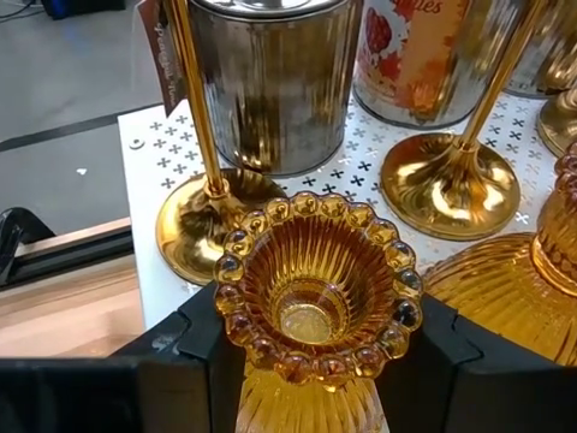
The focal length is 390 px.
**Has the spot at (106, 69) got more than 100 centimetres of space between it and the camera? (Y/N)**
Y

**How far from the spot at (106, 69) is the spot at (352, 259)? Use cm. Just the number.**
239.8

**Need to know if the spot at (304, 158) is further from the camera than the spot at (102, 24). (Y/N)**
N

